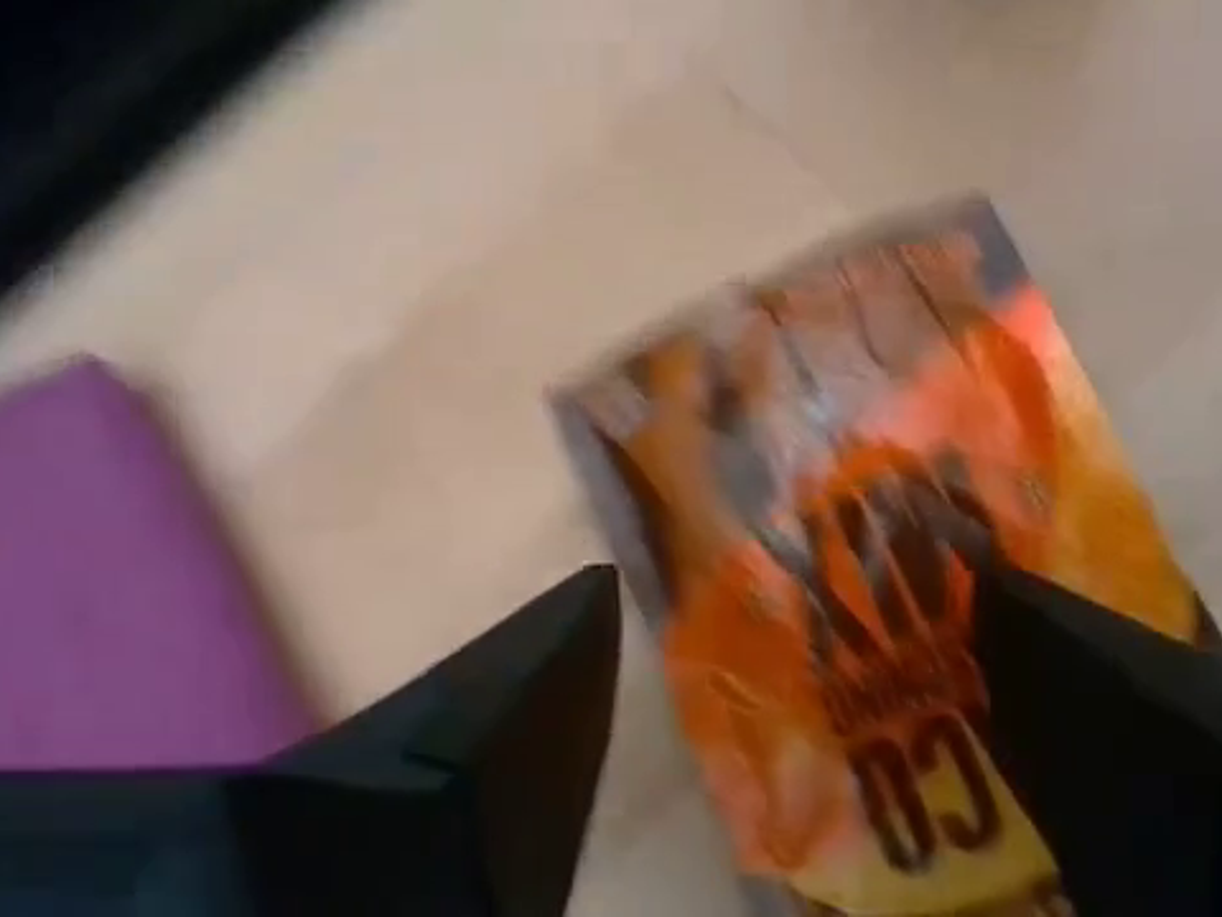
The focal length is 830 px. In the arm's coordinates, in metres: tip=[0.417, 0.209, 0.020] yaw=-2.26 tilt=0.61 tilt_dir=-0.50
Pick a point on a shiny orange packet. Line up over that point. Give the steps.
Shiny orange packet: pixel (884, 434)
Where the gripper would land: (788, 610)
Gap right in the image ≈ 0.013 m
Gap up in the image ≈ 0.021 m
Image right, in the arm's axes = (cos(yaw), sin(yaw)) = (cos(-2.26), sin(-2.26)) = (-0.636, -0.772)
Image up, in the arm's axes = (-sin(yaw), cos(yaw)) = (0.772, -0.636)
Move = gap right × image right + gap up × image up = 0.013 × (-0.636, -0.772) + 0.021 × (0.772, -0.636) = (0.008, -0.023) m
New position = tip + move = (0.417, 0.209) + (0.008, -0.023) = (0.425, 0.186) m
Length of the move = √(0.008² + (-0.023)²) = 0.024 m
Already lined up (within 0.02 m)? 0.024 ≥ 0.02, so no
